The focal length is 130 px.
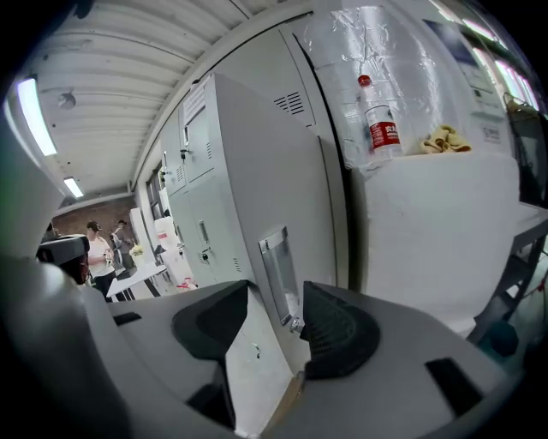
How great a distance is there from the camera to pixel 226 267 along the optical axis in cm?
52.9

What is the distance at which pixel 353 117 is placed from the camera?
0.263 m

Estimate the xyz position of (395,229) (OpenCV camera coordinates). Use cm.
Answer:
(22.1, 2.0, 18.8)

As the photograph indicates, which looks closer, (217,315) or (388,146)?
(217,315)

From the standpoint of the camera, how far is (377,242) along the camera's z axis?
21.1cm

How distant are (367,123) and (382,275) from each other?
1.152 ft

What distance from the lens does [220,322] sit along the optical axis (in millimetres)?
60

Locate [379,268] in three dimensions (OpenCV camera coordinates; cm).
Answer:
(21.8, 10.5, 21.8)

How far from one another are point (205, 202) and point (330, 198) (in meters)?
0.458

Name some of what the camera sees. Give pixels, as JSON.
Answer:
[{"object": "handle", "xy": [276, 258]}]

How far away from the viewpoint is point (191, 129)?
44.1 cm

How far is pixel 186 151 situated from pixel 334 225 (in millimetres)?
640

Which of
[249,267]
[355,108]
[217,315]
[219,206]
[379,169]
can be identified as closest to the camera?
[217,315]

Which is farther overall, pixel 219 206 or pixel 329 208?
pixel 219 206

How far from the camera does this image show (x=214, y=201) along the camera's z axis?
0.460 metres

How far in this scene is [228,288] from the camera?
0.078 m

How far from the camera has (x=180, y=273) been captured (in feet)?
5.155

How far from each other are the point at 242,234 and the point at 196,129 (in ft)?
1.945
